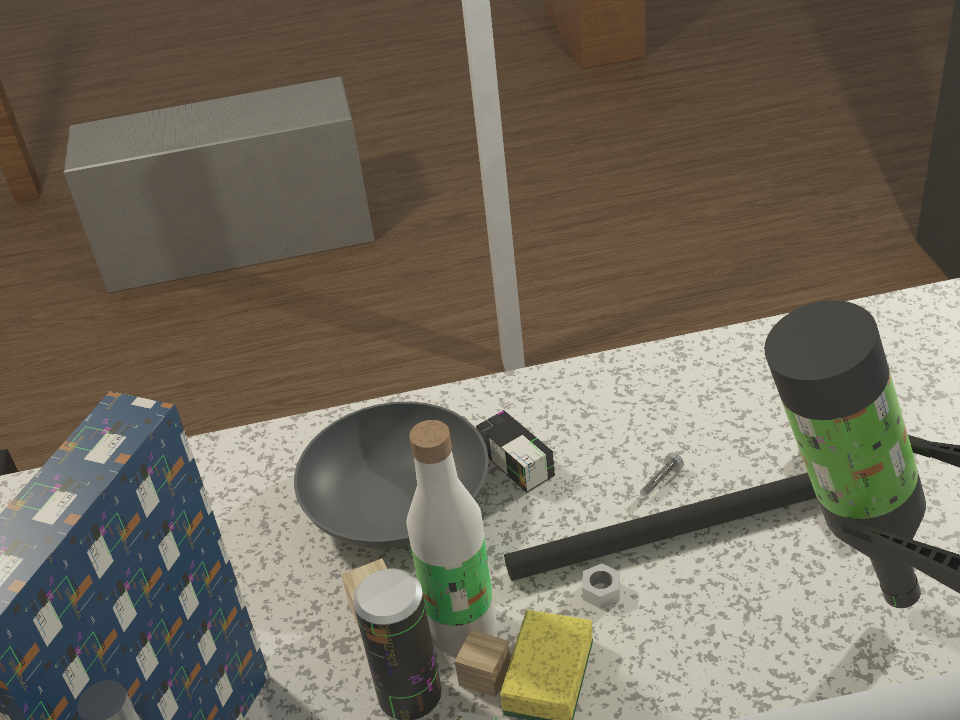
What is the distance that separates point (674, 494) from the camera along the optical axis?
114.2 centimetres

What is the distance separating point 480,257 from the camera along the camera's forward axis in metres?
3.063

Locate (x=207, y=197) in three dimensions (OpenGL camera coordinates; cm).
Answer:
(-67.4, 40.2, -298.6)

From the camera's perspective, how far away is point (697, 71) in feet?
12.179

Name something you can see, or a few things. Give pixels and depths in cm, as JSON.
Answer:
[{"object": "cube", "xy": [483, 663], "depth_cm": 97.6}, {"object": "can", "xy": [398, 643], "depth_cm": 91.1}]

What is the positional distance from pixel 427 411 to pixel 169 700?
1.365 ft

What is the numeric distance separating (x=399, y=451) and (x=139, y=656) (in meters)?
0.419

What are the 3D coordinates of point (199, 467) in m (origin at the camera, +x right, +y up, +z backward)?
(-0.287, -0.110, -1.234)

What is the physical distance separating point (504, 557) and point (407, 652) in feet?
0.610

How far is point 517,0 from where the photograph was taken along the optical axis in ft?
13.929

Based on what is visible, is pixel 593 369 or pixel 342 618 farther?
pixel 593 369

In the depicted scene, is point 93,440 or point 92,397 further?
point 92,397

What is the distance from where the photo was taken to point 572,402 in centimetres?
125.5

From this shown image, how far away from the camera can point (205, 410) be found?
8.892ft

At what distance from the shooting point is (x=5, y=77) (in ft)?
13.681

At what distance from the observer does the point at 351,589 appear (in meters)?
1.033

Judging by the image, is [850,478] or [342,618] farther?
[342,618]

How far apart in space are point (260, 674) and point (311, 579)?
0.382ft
